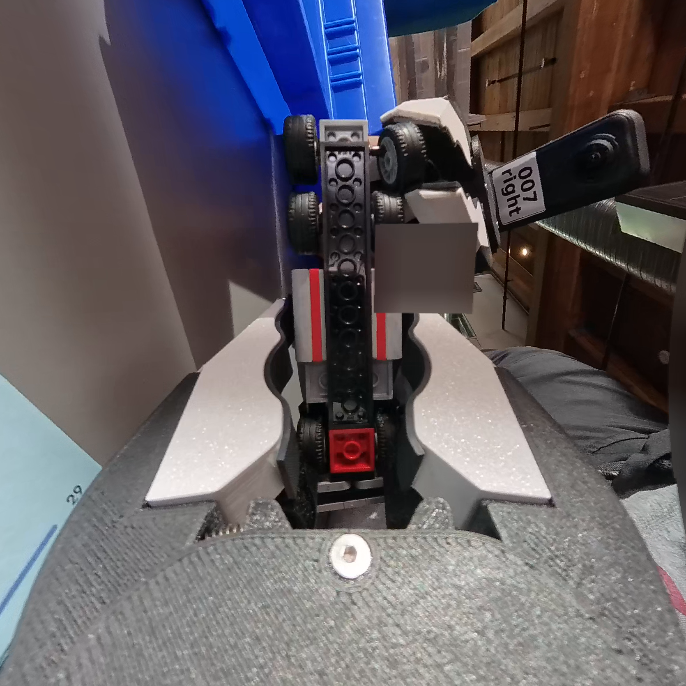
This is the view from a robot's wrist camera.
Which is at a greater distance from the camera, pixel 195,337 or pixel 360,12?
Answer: As for pixel 195,337 and pixel 360,12, the farther away is pixel 360,12.
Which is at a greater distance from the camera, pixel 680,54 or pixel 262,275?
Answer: As for pixel 680,54 and pixel 262,275, the farther away is pixel 680,54.
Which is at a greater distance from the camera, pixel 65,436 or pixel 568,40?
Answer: As for pixel 65,436 and pixel 568,40, the farther away is pixel 568,40.
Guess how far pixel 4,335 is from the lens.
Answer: As far as I can tell, pixel 4,335 is 6.5 centimetres from the camera.
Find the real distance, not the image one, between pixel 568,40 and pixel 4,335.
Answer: The 3D distance between pixel 568,40 and pixel 4,335 comes to 441.9 centimetres.
